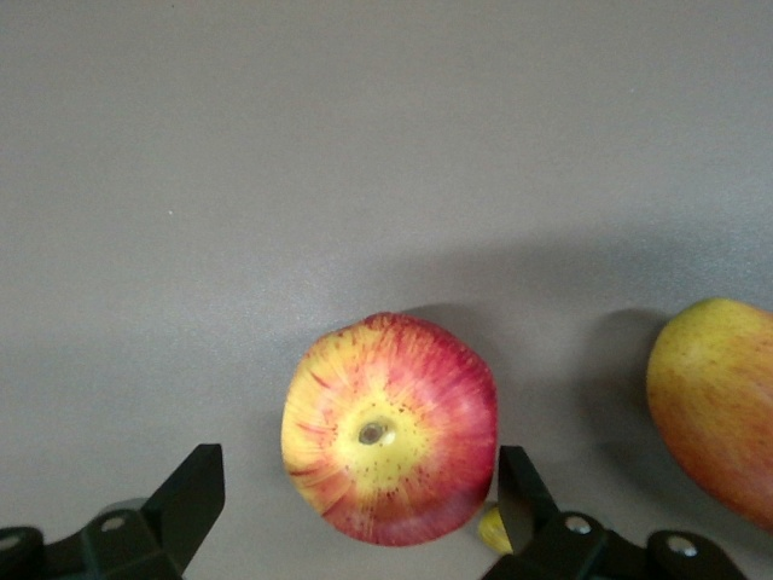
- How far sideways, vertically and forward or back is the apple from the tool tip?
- Right: 1.0cm, then up: 2.3cm, then back: 3.2cm
